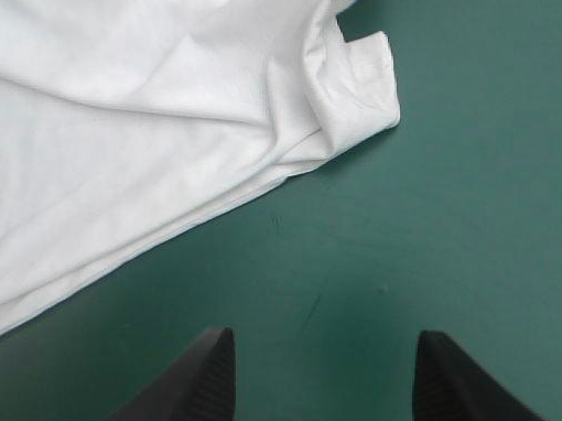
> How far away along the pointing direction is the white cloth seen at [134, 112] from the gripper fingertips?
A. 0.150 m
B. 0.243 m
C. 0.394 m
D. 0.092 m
B
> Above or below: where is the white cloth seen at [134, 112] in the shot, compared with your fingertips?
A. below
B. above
B
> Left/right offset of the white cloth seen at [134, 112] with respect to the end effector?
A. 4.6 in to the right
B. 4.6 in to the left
B
